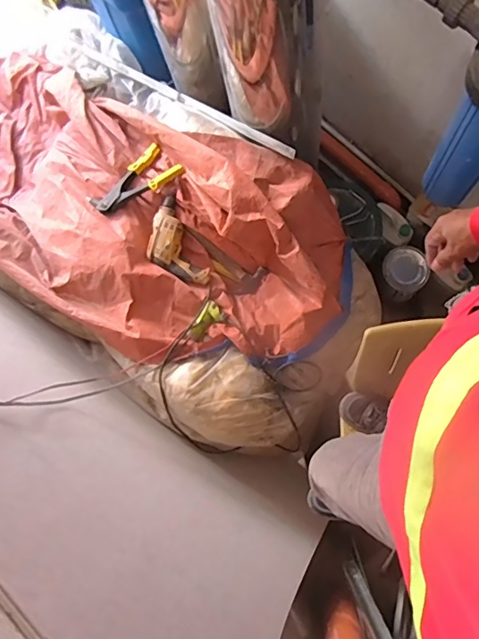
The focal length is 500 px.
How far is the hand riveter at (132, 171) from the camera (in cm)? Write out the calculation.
Endpoints: (96, 210), (161, 151)
Actual span ≈ 25.2 cm
Apparent span = √((161 - 96)² + (210 - 151)²) = 88 px
Depth = focal length × actual span / apparent span = 500 × 25.2 / 88 = 143.2 cm
